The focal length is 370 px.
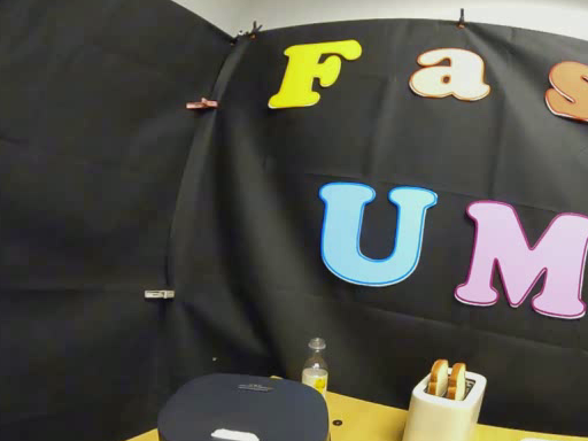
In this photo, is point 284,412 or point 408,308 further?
point 408,308

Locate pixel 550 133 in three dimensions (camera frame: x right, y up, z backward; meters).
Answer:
(0.674, 0.322, -0.825)

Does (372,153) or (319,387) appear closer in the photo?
(319,387)

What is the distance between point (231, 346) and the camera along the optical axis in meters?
1.103

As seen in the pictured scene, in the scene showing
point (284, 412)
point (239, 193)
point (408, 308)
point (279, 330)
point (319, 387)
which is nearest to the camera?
point (284, 412)

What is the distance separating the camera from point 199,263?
3.922 ft

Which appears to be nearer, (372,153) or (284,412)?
(284,412)

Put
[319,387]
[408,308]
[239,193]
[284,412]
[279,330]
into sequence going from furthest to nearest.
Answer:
1. [239,193]
2. [279,330]
3. [408,308]
4. [319,387]
5. [284,412]

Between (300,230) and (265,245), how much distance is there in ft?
0.374

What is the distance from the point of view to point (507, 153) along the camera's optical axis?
0.875 m

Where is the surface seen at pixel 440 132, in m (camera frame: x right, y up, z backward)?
(0.397, 0.305, -0.981)

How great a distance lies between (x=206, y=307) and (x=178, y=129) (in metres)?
0.693

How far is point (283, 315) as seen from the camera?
1.033 meters

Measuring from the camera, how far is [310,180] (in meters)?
1.122

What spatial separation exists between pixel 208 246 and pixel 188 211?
0.156 m

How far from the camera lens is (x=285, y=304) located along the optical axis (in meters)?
1.039

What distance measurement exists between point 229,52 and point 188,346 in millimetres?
1281

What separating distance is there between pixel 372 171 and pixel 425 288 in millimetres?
410

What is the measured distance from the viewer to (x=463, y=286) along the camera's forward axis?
0.849 metres

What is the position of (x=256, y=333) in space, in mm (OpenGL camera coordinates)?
(-127, -385, -1088)

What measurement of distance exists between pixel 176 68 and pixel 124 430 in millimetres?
1357

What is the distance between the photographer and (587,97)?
78.4cm

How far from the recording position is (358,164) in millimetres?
1066
